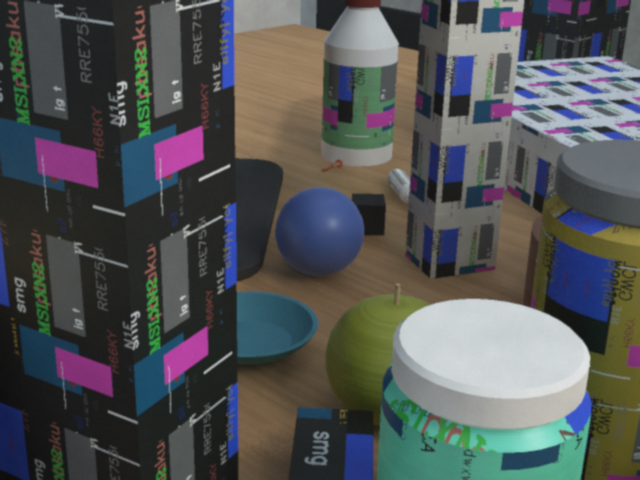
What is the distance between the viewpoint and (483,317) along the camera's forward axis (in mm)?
343

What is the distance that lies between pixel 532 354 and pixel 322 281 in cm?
30.2

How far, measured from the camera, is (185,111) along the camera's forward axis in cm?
28.6

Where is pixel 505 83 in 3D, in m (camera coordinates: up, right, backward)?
(0.095, 0.112, -0.583)

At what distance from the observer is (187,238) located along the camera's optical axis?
0.989ft

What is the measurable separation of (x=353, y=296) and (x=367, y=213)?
0.325 ft

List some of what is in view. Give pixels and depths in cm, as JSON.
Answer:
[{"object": "cube", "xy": [371, 212], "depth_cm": 67.7}, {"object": "ball", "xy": [319, 231], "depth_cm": 58.7}]

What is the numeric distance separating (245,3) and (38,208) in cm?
107.9

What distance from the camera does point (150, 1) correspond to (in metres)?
0.261

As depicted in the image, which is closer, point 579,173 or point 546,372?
point 546,372

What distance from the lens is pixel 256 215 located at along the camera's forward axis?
68.7 centimetres

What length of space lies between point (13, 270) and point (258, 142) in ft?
1.906

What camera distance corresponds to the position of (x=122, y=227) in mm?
274

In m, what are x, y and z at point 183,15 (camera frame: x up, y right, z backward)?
(0.064, -0.039, -0.275)

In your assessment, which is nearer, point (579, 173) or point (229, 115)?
point (229, 115)

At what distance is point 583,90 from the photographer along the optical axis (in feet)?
2.735

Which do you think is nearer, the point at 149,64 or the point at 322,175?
the point at 149,64

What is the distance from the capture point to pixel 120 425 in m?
0.304
